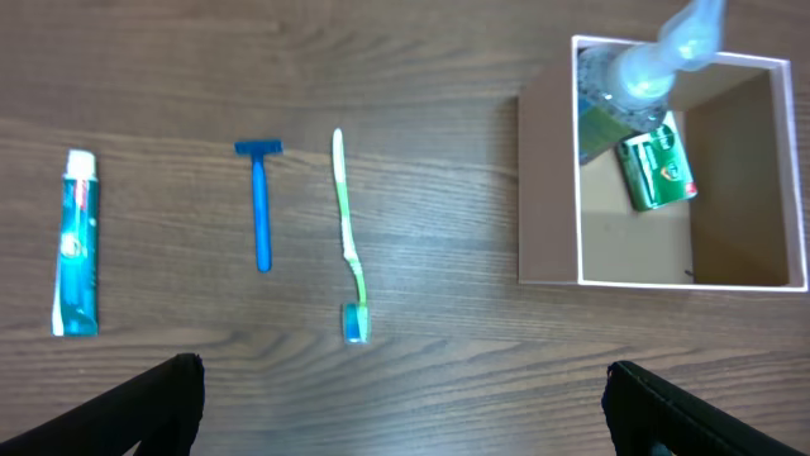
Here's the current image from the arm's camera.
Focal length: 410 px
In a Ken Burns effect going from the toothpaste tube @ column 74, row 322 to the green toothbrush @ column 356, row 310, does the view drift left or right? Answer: right
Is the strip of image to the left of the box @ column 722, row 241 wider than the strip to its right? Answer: yes
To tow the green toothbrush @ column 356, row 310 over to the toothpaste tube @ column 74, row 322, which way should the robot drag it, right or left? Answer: left
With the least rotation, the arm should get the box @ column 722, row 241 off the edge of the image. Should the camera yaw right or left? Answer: left
